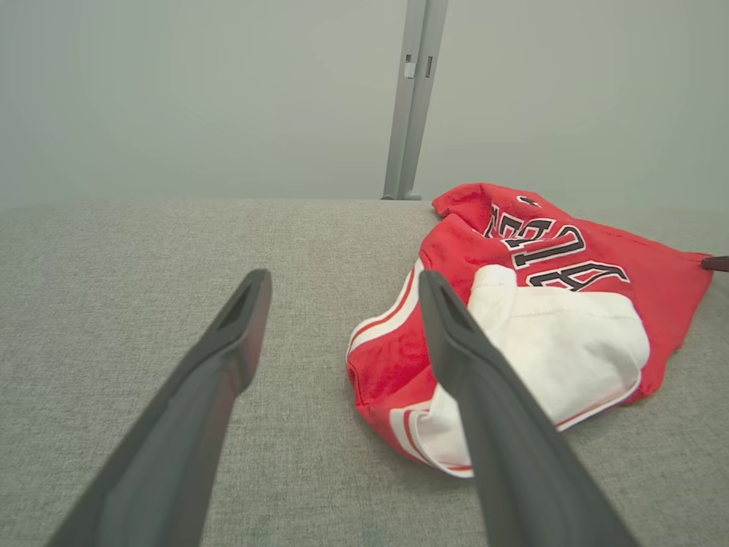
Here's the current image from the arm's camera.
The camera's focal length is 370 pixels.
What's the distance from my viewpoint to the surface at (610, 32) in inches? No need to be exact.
27 in.
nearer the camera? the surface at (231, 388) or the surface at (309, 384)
The surface at (231, 388).
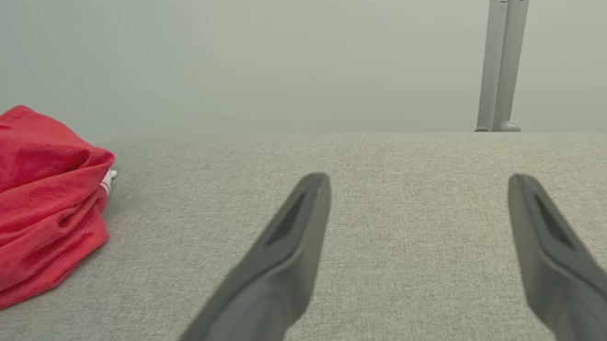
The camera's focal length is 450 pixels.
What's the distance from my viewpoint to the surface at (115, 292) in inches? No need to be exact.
12 in.
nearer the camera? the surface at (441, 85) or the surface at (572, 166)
The surface at (572, 166).
